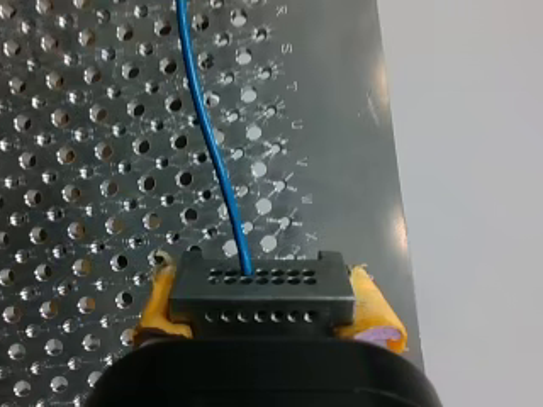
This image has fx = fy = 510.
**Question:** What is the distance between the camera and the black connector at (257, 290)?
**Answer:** approximately 12.3 cm

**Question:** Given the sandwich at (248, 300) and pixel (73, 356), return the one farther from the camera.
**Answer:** I can't find the sandwich in this picture.

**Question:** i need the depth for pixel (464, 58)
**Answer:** approximately 27.8 cm

